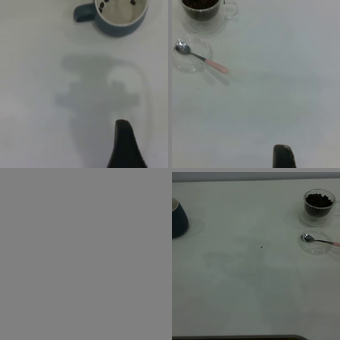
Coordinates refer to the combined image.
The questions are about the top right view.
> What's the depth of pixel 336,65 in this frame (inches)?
It's about 22.5 inches away.
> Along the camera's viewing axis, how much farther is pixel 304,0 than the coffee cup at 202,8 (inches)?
About 4.8 inches.
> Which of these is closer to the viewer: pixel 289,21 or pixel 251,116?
Pixel 251,116, I think.
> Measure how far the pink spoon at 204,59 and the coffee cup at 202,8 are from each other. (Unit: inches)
Approximately 4.1 inches.
